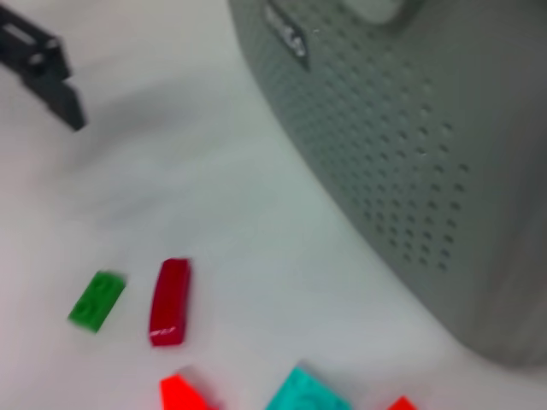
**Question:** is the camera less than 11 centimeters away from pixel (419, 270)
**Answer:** no

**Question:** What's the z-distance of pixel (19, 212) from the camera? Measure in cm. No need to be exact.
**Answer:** ~35 centimeters

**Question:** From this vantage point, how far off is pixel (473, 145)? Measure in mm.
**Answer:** ~154 millimeters

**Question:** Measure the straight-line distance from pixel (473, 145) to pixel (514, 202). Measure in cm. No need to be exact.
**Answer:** ~2 centimeters

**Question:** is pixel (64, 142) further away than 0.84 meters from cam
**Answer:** no

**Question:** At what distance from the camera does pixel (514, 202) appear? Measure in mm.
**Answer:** ~152 millimeters

